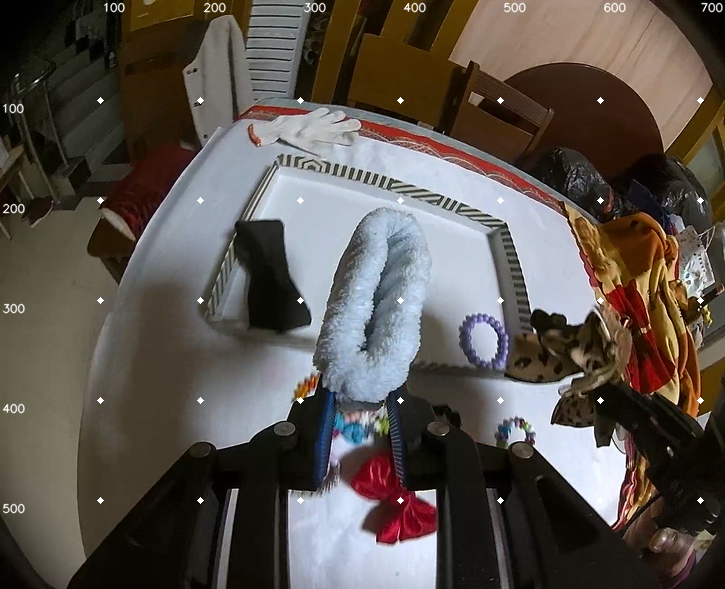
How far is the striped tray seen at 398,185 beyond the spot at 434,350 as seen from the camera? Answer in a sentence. Relative to the camera, the striped tray seen at 398,185 is deeper than the spot at 434,350 by 5.7 centimetres.
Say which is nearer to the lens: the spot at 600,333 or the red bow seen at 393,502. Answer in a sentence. Comparing how far the spot at 600,333 and the red bow seen at 393,502 are from the camera, the nearer is the spot at 600,333.
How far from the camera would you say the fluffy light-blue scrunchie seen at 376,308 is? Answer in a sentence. Relative to the camera, the fluffy light-blue scrunchie seen at 376,308 sits at a depth of 10.0 centimetres.
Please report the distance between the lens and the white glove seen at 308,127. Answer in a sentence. The white glove seen at 308,127 has a depth from the camera of 38.3 centimetres.
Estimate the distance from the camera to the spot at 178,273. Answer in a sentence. The estimated depth of the spot at 178,273 from the camera is 23.6 centimetres.
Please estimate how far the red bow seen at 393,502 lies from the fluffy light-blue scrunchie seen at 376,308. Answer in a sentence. Between the red bow seen at 393,502 and the fluffy light-blue scrunchie seen at 376,308, the distance is 18.3 centimetres.
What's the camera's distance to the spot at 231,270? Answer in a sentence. The spot at 231,270 appears at a camera distance of 23.5 centimetres.
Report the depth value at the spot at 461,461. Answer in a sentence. The spot at 461,461 appears at a camera distance of 6.2 centimetres.
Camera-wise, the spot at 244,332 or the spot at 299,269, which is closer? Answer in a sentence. Of the spot at 244,332 and the spot at 299,269, nearest the camera position is the spot at 244,332.
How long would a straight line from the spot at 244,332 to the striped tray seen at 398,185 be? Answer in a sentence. The segment joining the spot at 244,332 and the striped tray seen at 398,185 has a length of 25.4 centimetres.
